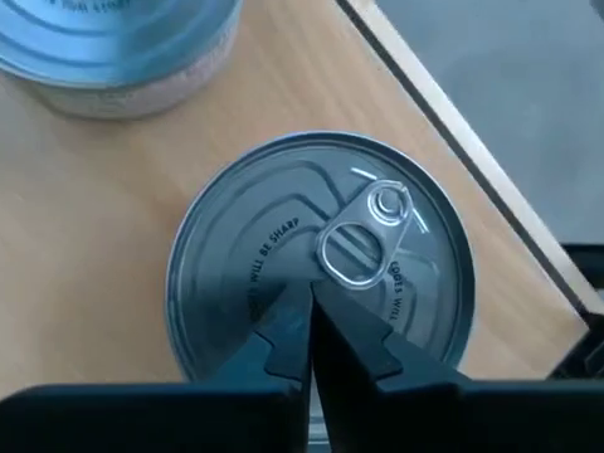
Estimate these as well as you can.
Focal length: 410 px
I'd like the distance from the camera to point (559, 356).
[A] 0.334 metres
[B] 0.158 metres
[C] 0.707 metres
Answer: [B]
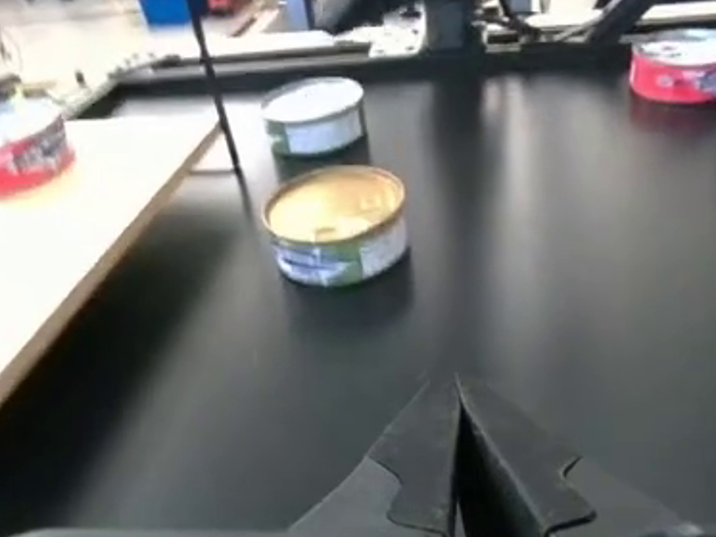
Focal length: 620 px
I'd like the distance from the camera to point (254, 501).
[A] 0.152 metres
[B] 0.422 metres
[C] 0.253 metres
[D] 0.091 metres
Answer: [C]
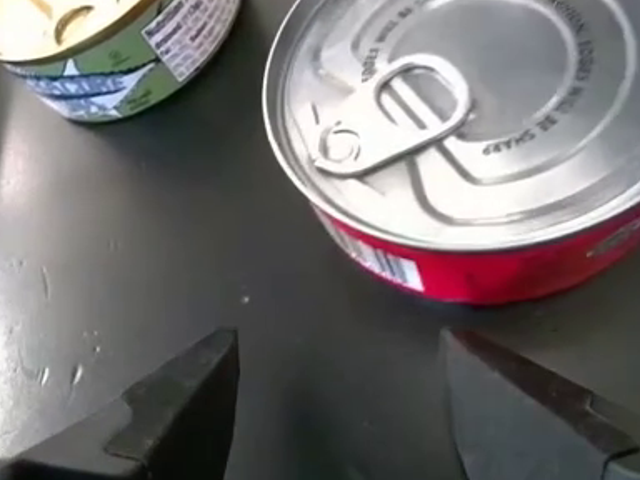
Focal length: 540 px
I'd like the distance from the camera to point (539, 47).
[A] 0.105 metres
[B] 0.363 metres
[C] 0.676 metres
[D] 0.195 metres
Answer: [A]
